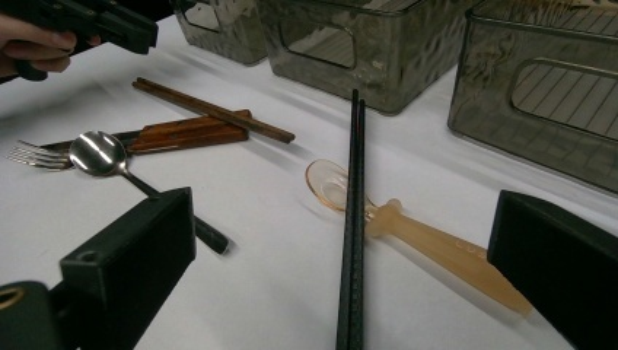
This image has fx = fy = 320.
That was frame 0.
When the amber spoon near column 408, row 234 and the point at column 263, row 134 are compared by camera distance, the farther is the point at column 263, row 134.
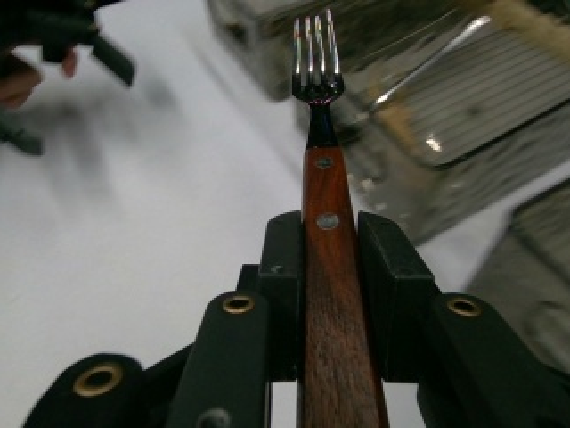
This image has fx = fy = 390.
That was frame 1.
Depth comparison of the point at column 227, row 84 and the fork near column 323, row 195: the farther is the point at column 227, row 84.
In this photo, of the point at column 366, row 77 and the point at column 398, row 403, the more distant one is the point at column 366, row 77.
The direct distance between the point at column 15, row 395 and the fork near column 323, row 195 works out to 21.9cm.
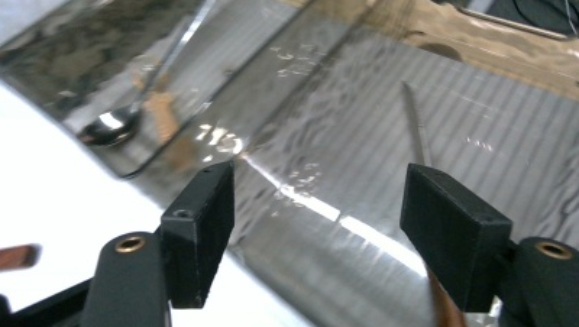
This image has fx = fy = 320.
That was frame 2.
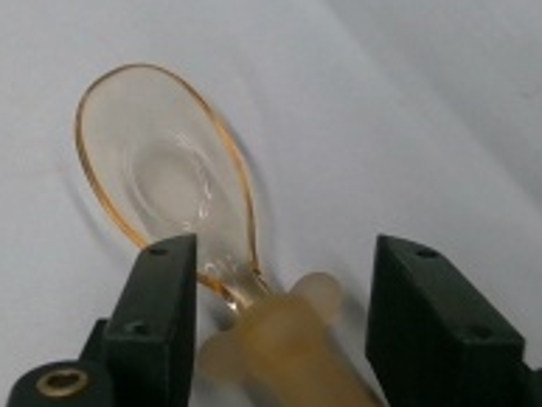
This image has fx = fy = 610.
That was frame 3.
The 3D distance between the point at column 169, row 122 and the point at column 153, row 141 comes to 0.6cm.
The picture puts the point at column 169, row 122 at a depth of 12.7cm.
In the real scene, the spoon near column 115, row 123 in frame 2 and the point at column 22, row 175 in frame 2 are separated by 9.0cm, point to point.
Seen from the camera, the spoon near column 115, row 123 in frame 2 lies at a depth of 27.1cm.
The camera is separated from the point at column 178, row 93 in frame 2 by 28.9cm.
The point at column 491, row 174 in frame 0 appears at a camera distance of 18.8cm.
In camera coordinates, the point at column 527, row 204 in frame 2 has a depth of 20.4cm.
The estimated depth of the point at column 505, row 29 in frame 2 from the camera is 25.3cm.
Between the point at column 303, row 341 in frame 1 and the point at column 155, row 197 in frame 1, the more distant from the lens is the point at column 155, row 197 in frame 1.
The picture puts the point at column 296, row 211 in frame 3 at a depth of 12.0cm.
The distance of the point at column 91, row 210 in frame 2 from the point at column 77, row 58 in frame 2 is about 13.9cm.
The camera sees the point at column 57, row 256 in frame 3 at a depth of 11.5cm.
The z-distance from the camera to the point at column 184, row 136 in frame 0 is 25.6cm.
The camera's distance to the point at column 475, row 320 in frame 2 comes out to 17.0cm.
